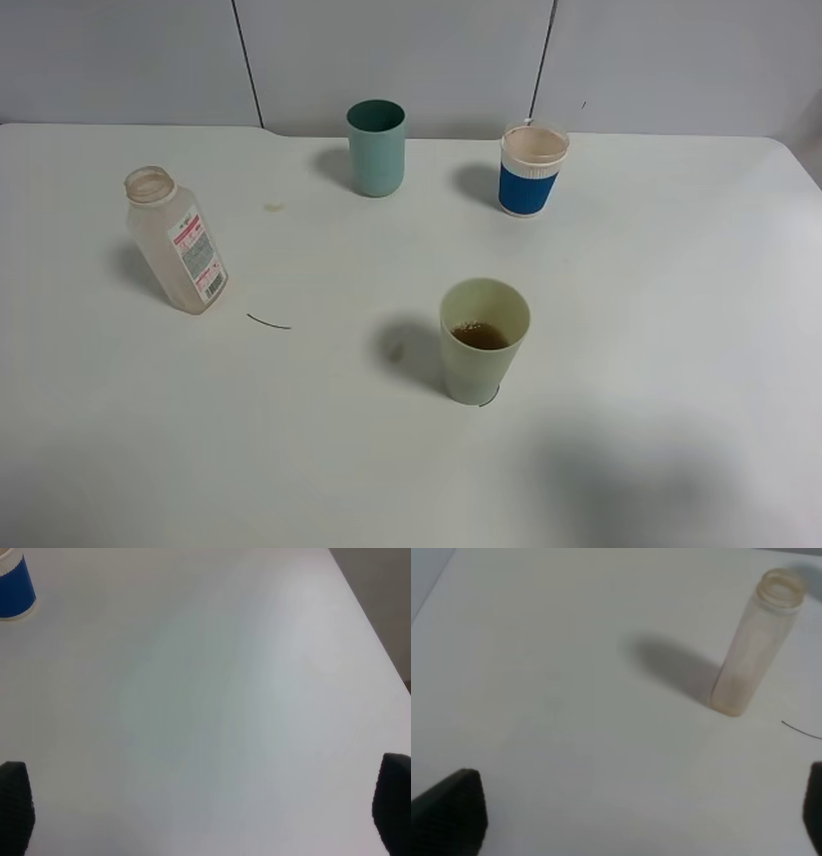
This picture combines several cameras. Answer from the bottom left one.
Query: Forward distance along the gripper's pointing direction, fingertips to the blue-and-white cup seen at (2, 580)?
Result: 347 millimeters
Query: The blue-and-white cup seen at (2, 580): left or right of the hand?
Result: left
